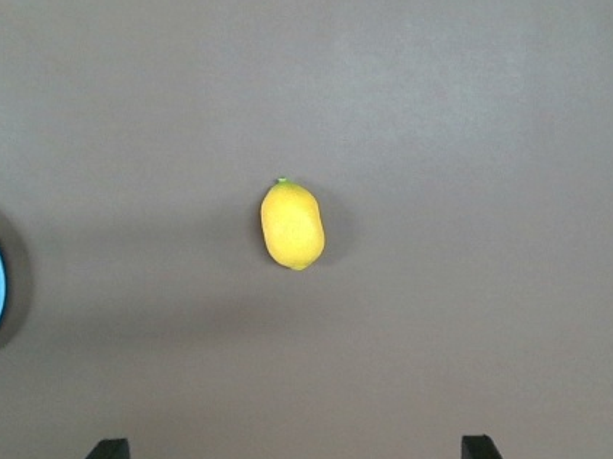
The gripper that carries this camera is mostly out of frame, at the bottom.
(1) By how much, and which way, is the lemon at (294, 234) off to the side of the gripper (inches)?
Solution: Left by 1.0 inches
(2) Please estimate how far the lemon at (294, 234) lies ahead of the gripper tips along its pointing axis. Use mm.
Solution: 386 millimetres
